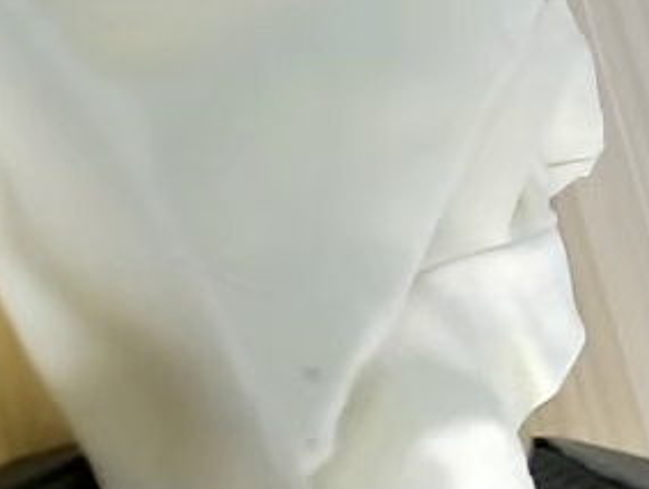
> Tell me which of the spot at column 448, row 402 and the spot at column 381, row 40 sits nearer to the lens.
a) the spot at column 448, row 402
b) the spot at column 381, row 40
a
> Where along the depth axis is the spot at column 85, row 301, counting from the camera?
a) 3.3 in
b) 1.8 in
a
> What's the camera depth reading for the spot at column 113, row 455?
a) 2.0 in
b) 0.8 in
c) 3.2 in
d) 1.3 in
c
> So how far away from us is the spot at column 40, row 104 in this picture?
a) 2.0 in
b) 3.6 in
b
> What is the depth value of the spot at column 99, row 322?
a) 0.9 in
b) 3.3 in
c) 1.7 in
b
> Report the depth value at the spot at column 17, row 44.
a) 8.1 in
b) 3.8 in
b
